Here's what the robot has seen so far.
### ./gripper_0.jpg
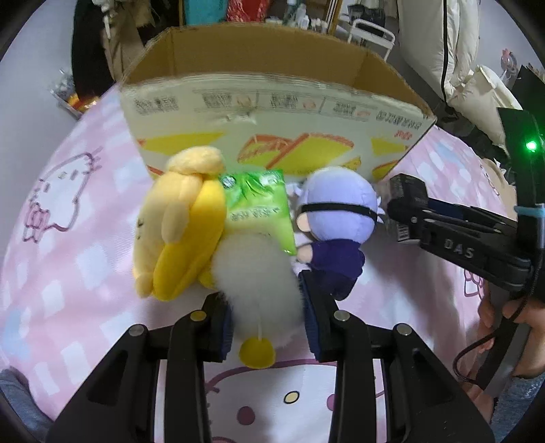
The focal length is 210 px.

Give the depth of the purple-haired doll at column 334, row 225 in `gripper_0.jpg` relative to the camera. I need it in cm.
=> 14.1 cm
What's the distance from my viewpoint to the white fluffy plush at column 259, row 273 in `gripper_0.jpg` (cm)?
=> 9.6 cm
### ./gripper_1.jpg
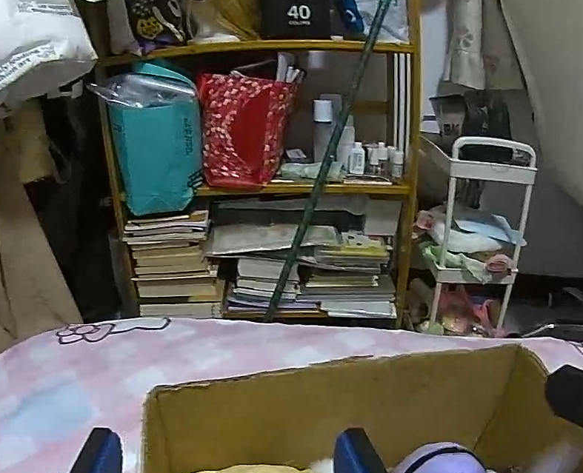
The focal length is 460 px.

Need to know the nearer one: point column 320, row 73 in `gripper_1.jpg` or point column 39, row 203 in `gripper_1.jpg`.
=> point column 39, row 203 in `gripper_1.jpg`
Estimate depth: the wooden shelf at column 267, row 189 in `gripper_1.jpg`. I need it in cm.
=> 100.5 cm
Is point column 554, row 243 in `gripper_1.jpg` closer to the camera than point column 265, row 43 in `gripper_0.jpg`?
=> nope
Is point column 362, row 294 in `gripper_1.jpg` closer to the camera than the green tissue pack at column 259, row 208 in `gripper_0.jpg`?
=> nope
